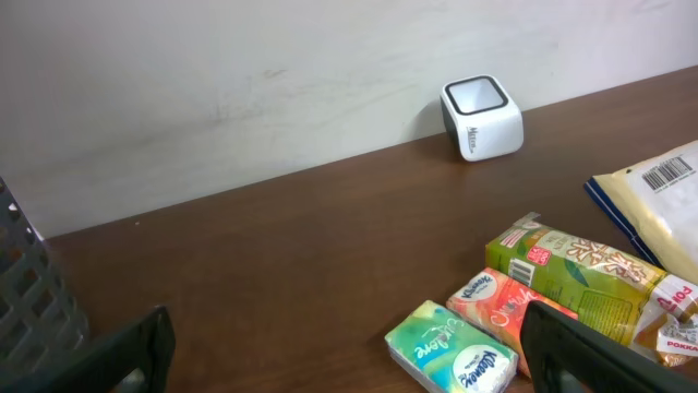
Question: How far from the camera would you say the spot at pixel (x=465, y=182) is (centimetres)? Answer in a sentence.
Answer: The camera is 48 centimeters from the spot at pixel (x=465, y=182).

Question: How far back from the lens is the spot at pixel (x=166, y=266) (centimetres)? Tell me briefly.
Answer: Depth: 48 centimeters.

Question: Distance between the spot at pixel (x=605, y=318) and the spot at pixel (x=166, y=266) please
Give it in centimetres. Tell me briefly.
Answer: Looks like 49 centimeters.

Question: please estimate depth for the spot at pixel (x=269, y=276)
Give it in centimetres. Tell me briefly.
Answer: Depth: 41 centimeters.

Question: Compute the norm of the vector from the spot at pixel (x=320, y=73) to the spot at pixel (x=469, y=159). Give it in centimetres. Tell me briefly.
Answer: About 27 centimeters apart.

Question: the spot at pixel (x=605, y=318) vs the spot at pixel (x=320, y=73), which is further away
Answer in a sentence.
Answer: The spot at pixel (x=320, y=73) is the more distant one.

Question: How far does the spot at pixel (x=455, y=84) lie from the point of view of this shot (centimetres)? Answer in a sentence.
Answer: I'd estimate 56 centimeters.

